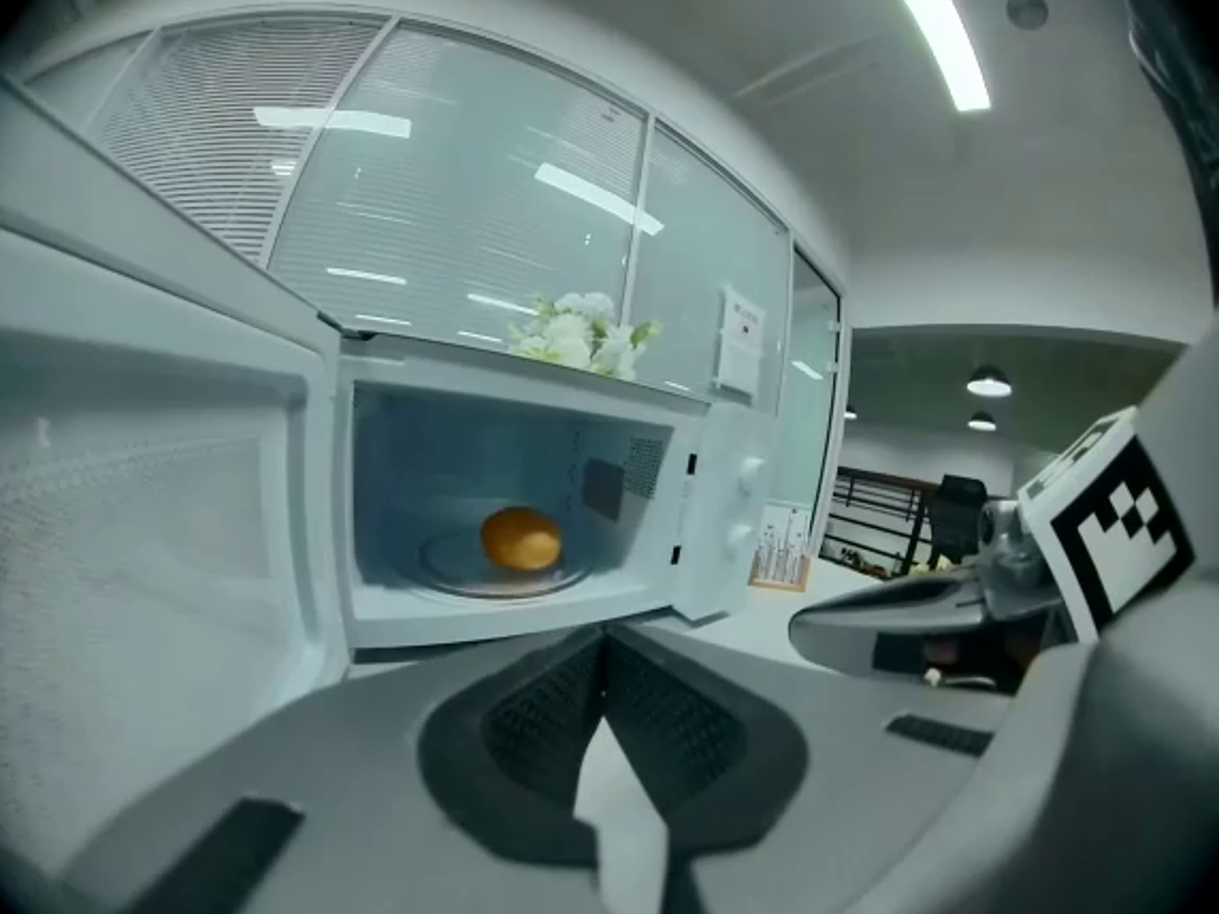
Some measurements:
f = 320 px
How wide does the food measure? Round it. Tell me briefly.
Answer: Looks like 3 in.
